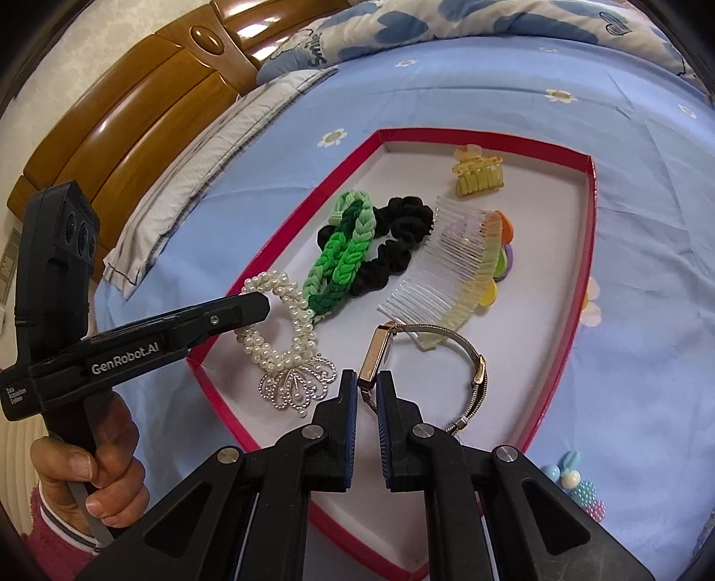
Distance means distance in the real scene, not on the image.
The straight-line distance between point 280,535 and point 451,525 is 1.4 inches.
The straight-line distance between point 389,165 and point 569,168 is 6.7 inches.
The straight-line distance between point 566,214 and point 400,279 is 5.2 inches.
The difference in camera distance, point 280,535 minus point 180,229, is -14.8 inches.
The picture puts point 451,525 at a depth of 1.7 inches.
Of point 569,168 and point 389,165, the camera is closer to point 569,168.
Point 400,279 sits 6.9 inches from the camera.
